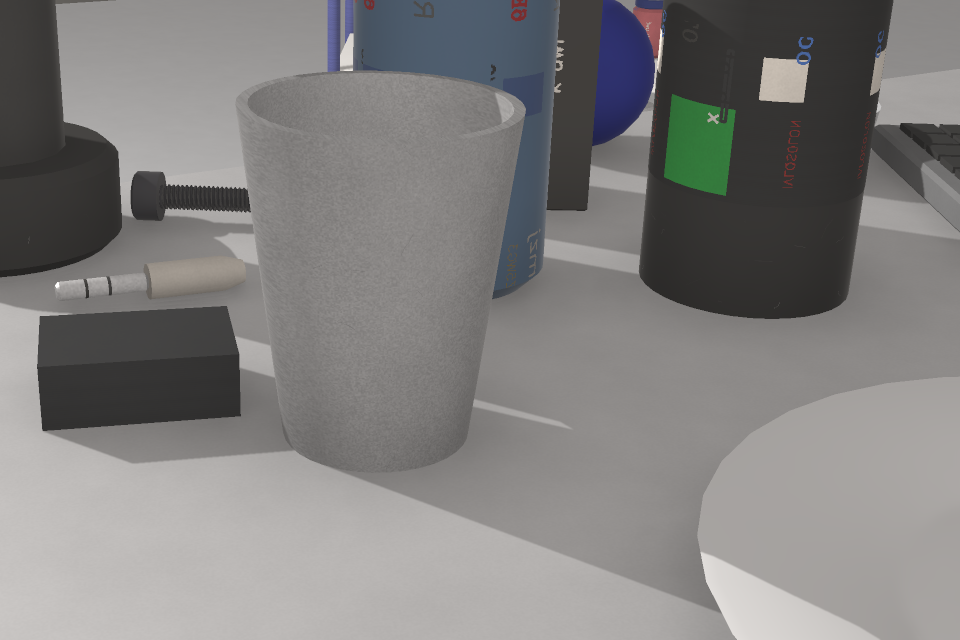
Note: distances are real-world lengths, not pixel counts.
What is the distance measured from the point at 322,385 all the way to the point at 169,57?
3.949m

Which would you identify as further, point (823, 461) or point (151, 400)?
point (151, 400)

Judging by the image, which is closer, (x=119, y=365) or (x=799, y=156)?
(x=119, y=365)

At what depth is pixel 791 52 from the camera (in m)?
0.456

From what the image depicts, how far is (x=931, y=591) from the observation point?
1.083 feet

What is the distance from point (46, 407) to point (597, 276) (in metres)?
0.212

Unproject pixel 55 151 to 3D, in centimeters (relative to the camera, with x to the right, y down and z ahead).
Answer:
(-15.2, -6.0, 51.2)

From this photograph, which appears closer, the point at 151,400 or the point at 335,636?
the point at 335,636

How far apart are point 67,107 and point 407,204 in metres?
3.432

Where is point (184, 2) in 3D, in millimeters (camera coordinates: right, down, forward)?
(-1016, -1092, 4931)

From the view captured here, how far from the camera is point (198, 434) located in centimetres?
39.4

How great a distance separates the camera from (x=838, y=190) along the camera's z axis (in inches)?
18.91

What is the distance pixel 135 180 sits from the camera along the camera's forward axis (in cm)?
54.7

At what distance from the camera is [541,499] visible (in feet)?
1.213

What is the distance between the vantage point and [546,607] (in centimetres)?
32.4

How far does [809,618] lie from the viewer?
30.4 cm

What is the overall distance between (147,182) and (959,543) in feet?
1.085
